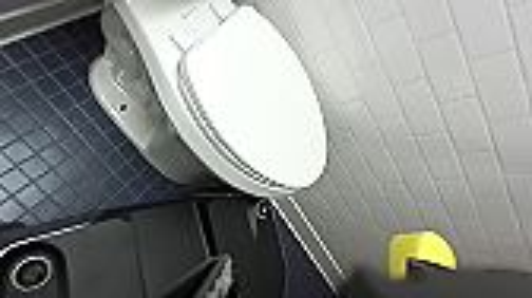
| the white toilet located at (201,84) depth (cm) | 52.0 |
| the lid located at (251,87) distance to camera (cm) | 61.3 |
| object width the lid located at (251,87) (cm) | 41.1 |
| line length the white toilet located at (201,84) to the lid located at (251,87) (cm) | 13.0 |
